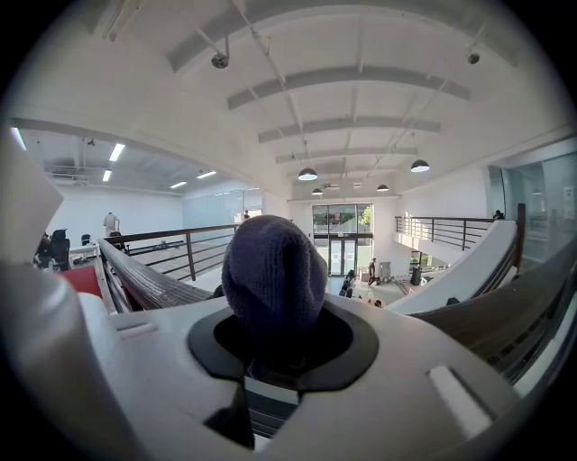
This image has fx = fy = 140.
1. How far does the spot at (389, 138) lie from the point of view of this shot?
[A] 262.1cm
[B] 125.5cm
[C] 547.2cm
A
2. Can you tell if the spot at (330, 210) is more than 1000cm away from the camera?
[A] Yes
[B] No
B
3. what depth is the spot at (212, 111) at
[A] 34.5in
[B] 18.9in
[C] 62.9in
C
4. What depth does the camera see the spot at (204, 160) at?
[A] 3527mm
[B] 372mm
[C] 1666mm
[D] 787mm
C
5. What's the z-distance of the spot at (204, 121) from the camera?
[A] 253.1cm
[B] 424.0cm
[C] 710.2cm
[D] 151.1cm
D
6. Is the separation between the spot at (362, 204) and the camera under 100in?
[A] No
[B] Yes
A
